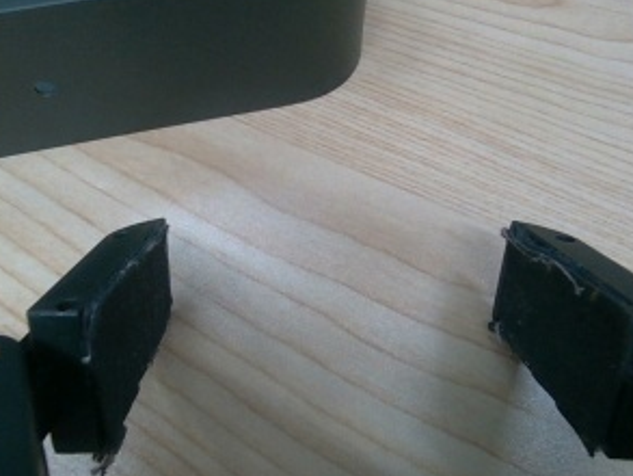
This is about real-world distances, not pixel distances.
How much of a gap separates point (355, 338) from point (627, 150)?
0.09m

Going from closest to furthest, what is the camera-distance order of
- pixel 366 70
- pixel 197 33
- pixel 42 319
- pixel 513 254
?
pixel 42 319
pixel 513 254
pixel 197 33
pixel 366 70

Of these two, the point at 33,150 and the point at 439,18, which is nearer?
the point at 33,150

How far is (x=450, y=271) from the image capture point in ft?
0.36

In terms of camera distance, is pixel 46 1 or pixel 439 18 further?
pixel 439 18

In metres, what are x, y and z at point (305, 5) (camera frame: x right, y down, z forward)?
(-0.003, -0.053, 0.107)

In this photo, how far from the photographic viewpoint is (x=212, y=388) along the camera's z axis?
9.6cm

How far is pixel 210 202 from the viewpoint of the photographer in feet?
0.38

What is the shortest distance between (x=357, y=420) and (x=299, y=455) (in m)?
0.01

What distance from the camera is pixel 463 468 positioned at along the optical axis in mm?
92

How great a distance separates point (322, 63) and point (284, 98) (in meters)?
0.01

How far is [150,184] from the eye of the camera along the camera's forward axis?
0.12m

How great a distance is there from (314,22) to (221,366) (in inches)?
3.23

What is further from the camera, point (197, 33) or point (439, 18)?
point (439, 18)

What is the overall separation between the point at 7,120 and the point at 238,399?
8.9 centimetres

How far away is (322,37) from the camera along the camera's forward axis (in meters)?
0.12

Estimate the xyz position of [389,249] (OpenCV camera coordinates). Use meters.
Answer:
(0.017, 0.003, 0.113)

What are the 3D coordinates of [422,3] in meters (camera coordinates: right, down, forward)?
(0.035, -0.078, 0.156)

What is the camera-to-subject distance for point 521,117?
134mm

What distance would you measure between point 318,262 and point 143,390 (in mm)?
47

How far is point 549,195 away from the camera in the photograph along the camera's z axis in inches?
4.81

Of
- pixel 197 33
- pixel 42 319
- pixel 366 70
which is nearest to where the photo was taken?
pixel 42 319

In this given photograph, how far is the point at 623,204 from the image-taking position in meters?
0.12
